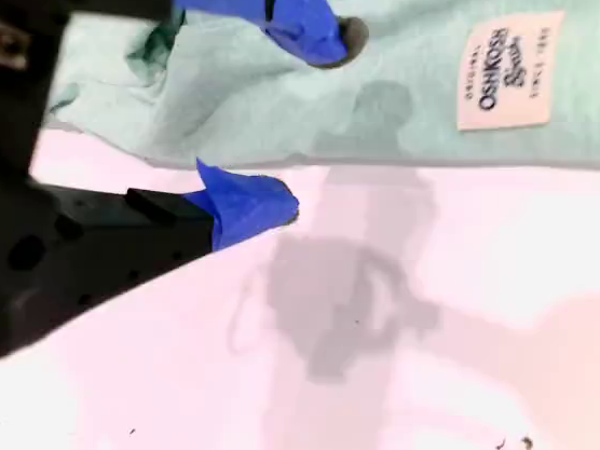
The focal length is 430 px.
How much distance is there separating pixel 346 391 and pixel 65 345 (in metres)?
0.17

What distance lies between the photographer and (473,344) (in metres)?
0.15

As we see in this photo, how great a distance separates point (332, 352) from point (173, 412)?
9.7cm

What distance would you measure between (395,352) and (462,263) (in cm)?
4.4

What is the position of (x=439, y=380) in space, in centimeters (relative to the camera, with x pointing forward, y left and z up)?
(15.4, -5.1, -5.7)

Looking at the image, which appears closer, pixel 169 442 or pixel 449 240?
pixel 449 240

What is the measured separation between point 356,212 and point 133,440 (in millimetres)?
180

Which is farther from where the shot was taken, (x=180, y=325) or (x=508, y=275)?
(x=180, y=325)

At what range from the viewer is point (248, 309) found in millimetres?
190

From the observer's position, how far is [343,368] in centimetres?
17.4

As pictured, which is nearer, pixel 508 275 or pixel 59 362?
pixel 508 275

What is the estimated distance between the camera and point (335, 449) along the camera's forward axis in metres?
0.18

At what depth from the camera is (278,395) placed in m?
0.19

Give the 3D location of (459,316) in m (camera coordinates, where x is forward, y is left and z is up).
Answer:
(0.149, -0.057, -0.033)

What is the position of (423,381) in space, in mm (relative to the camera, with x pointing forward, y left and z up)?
(157, -46, -59)

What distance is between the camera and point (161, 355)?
21.5 centimetres

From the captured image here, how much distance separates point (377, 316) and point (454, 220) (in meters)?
0.05

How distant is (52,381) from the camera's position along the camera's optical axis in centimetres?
26.1

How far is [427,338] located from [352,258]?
0.04 metres

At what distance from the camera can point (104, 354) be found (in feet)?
0.77

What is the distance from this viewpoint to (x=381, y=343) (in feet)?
0.54
